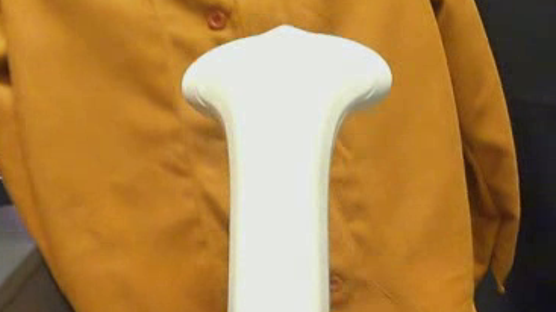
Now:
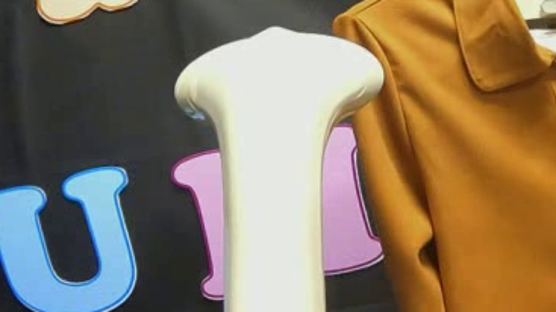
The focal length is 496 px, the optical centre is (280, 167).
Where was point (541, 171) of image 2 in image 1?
out of view
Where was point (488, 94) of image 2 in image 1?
out of view
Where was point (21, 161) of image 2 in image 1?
out of view
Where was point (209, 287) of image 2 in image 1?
out of view
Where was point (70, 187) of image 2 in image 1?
out of view
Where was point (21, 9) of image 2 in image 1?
out of view
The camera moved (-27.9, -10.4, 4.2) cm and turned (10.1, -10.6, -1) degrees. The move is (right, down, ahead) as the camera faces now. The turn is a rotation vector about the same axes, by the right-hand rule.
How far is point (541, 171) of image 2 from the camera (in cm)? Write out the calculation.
Match in image 1: out of view, so can't triangulate
Estimated depth ~ 37.0 cm
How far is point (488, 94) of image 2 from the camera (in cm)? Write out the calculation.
Match in image 1: out of view, so can't triangulate
Estimated depth ~ 37.9 cm
